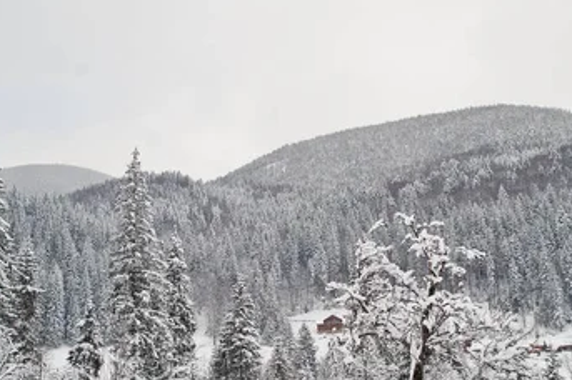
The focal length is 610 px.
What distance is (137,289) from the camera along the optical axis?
3226 cm

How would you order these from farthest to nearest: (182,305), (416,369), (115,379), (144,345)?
1. (182,305)
2. (144,345)
3. (416,369)
4. (115,379)

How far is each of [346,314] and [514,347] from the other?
4362 mm

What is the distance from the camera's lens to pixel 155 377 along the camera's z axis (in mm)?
32113

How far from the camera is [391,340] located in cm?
1571

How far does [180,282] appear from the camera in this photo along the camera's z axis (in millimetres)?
38953

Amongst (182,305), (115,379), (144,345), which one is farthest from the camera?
(182,305)

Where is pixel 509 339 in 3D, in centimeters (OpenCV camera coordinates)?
(578, 387, 1531)

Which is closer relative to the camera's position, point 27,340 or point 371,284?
point 371,284

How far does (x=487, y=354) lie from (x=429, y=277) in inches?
92.9

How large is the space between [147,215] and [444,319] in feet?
71.2

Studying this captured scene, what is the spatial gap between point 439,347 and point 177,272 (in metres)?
26.4

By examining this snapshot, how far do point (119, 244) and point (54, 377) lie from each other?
12084mm

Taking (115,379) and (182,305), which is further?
(182,305)

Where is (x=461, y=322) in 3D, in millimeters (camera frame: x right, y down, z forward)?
(4328, 3278, 14713)

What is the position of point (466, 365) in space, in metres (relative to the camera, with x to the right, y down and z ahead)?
(4.44, 4.33, 14.69)

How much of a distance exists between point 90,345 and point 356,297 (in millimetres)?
30214

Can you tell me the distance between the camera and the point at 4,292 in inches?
1203

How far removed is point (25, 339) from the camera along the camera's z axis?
126 feet

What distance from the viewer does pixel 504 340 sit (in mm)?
15162

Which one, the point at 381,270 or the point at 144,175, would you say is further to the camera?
the point at 144,175

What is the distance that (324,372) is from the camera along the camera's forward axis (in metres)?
59.9

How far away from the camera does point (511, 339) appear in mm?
15333
